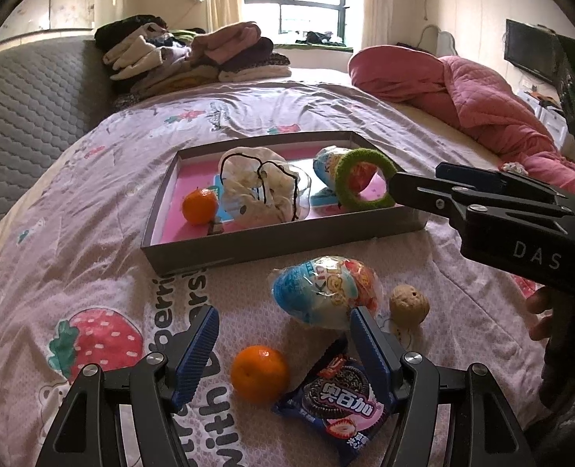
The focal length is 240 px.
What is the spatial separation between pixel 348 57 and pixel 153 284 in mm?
3227

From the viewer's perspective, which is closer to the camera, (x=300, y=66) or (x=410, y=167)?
(x=410, y=167)

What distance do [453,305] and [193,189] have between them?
0.332 m

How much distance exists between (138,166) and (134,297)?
0.289 m

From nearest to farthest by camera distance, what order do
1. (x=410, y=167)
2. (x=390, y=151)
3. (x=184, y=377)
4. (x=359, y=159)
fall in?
(x=184, y=377)
(x=359, y=159)
(x=410, y=167)
(x=390, y=151)

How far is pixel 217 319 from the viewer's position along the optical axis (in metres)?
0.114

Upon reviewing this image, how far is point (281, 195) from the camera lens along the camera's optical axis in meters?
0.233

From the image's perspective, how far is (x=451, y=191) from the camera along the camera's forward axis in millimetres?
100

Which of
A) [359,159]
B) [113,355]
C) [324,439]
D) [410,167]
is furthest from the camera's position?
[410,167]

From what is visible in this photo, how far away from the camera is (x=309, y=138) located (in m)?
0.386

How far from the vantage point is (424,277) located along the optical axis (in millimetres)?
195

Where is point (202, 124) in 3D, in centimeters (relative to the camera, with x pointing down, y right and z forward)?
(-25.6, -19.5, 49.7)

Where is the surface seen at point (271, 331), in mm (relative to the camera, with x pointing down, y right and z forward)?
(71, -12, 165)

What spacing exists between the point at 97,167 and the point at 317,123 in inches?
19.31

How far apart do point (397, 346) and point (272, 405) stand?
97 mm

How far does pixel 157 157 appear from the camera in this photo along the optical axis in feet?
1.241

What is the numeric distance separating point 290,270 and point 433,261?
5.94 inches

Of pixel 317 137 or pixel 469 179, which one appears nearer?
pixel 469 179

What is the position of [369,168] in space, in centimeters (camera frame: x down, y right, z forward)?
(-7.6, 9.5, 26.4)

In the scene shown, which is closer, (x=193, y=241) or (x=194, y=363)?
(x=194, y=363)

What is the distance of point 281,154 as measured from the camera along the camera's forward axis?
37.3 centimetres

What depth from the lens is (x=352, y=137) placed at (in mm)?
393

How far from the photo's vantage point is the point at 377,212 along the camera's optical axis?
21.6cm
